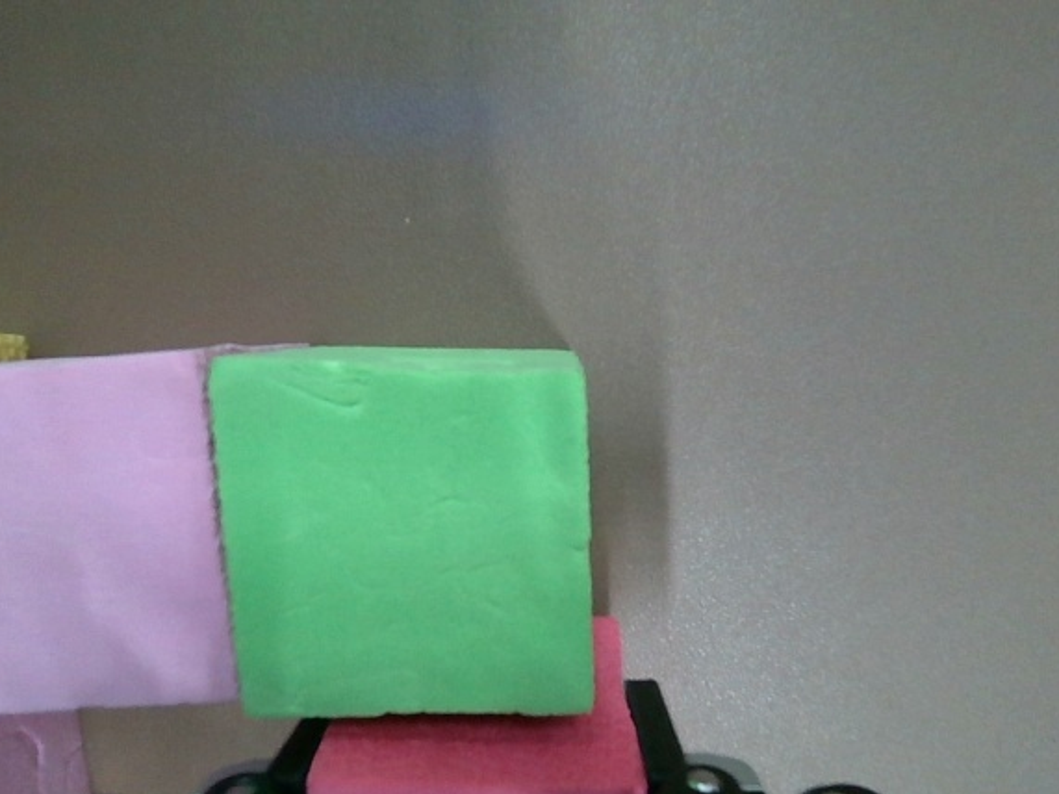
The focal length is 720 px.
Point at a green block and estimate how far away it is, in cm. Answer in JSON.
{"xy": [403, 529], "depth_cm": 11.5}
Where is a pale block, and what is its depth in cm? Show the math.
Pixel: (73, 537)
Endpoints: (71, 360), (89, 706)
Apparent size = sqrt((89 - 71)^2 + (706 - 360)^2) = 346 px
True size ≈ 5.8 cm
Distance from the camera = focal length * true size / apparent size = 720 * 5.8 / 346 = 12.1 cm
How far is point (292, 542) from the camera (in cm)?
11.5
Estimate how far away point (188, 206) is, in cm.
16.8
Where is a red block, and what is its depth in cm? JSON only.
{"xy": [470, 780], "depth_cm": 12.1}
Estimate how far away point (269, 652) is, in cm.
11.8
